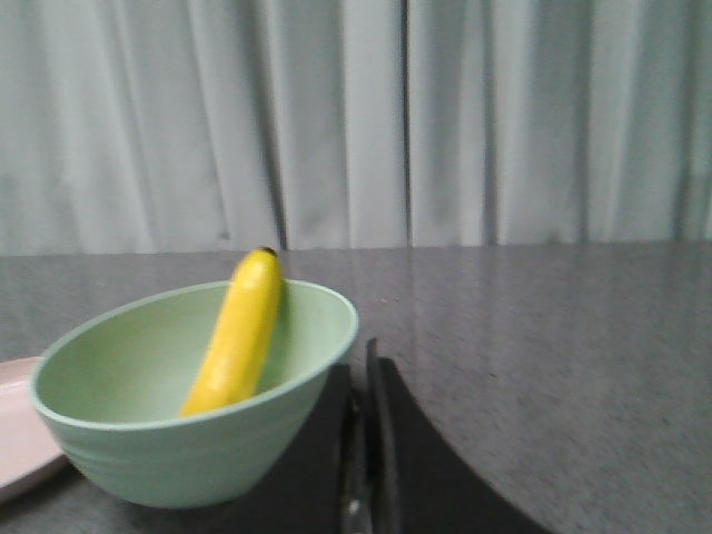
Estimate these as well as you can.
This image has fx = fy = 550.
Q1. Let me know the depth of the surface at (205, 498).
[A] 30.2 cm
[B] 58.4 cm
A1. A

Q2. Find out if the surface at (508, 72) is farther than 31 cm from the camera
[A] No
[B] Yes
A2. B

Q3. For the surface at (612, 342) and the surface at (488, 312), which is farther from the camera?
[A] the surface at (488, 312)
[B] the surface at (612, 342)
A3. A

